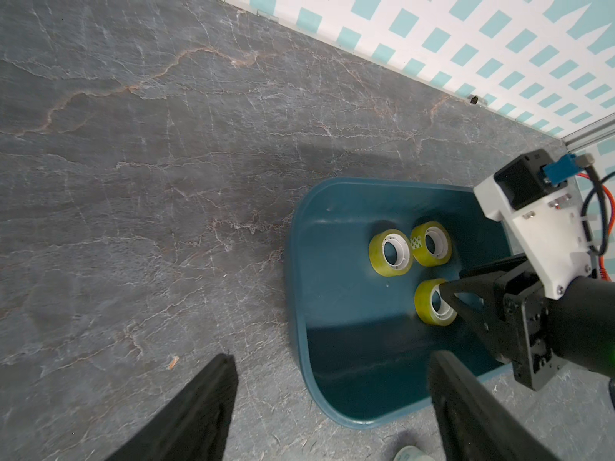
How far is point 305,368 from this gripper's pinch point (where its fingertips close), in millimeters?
73

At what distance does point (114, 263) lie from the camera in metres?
0.198

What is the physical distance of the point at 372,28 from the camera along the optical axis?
0.345m

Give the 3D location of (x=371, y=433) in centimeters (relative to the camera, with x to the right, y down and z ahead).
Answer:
(5.9, 17.1, 23.2)

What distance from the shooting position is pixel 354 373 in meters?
0.231

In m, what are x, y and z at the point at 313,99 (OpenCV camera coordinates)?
(0.008, -0.143, 0.296)

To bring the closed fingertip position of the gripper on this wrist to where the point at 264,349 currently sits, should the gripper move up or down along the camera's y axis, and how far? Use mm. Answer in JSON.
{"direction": "down", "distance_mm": 43}

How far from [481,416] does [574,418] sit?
464 mm

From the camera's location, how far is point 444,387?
82 millimetres

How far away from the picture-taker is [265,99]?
10.76 inches

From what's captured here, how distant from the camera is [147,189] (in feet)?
0.707

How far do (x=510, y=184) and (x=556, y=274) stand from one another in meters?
0.067

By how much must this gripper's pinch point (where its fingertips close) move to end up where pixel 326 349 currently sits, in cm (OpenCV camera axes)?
(1.0, 5.1, 13.6)

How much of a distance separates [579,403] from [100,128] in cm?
64.2

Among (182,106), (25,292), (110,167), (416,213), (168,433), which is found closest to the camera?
(168,433)

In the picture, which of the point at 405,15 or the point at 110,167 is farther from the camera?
the point at 405,15

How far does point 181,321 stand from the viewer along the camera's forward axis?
0.667ft

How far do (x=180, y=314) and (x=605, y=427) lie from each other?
0.592 meters

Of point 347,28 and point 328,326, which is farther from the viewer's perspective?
point 347,28

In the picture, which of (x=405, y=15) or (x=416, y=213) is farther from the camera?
(x=405, y=15)

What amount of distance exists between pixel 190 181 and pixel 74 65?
0.120 meters

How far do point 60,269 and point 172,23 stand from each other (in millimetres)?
226

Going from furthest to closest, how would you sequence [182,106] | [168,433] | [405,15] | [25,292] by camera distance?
[405,15]
[182,106]
[25,292]
[168,433]

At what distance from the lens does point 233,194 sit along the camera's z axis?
0.239 metres

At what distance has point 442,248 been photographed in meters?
0.292

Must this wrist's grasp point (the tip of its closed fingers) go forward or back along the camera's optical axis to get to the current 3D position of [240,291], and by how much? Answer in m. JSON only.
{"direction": "forward", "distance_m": 0.126}

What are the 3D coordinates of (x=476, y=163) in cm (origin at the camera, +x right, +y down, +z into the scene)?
(26.8, -10.0, 38.4)
